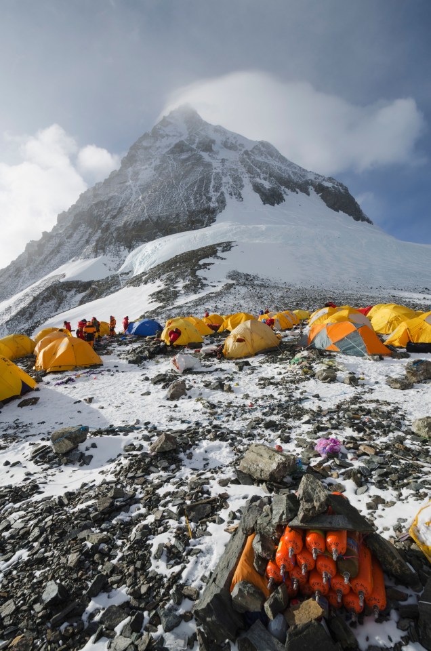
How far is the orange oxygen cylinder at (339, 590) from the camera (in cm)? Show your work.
Endpoints: (331, 579), (347, 594)
Real size: about 22.9 cm
Size in pixels = sqrt((347 - 331)^2 + (594 - 579)^2) = 22 px
Focal length: about 270 px
Distance = focal length * real size / size in pixels = 270 * 22.9 / 22 = 281.0 cm
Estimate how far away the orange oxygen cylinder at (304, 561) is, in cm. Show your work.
Endpoints: (300, 551), (311, 571)
Real size: about 23.3 cm
Size in pixels = sqrt((311 - 300)^2 + (571 - 551)^2) = 23 px
Distance = focal length * real size / size in pixels = 270 * 23.3 / 23 = 273.5 cm
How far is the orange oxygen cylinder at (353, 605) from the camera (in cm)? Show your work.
Endpoints: (344, 596), (361, 613)
Real size: about 24.6 cm
Size in pixels = sqrt((361 - 344)^2 + (613 - 596)^2) = 24 px
Distance = focal length * real size / size in pixels = 270 * 24.6 / 24 = 276.8 cm
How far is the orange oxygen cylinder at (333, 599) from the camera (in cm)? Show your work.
Endpoints: (326, 596), (342, 603)
Real size: about 18.8 cm
Size in pixels = sqrt((342 - 326)^2 + (603 - 596)^2) = 17 px
Distance = focal length * real size / size in pixels = 270 * 18.8 / 17 = 298.6 cm
